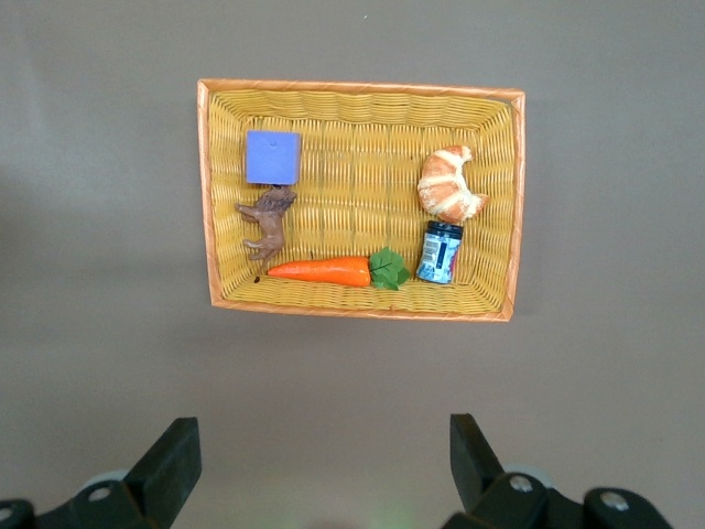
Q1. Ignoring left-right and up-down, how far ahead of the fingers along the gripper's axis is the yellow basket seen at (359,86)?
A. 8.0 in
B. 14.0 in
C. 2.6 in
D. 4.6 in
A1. B. 14.0 in

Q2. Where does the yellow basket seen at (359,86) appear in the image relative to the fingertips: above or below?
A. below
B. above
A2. B. above

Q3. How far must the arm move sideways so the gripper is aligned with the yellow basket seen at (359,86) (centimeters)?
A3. 1.9 cm right.

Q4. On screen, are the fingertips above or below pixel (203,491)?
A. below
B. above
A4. B. above

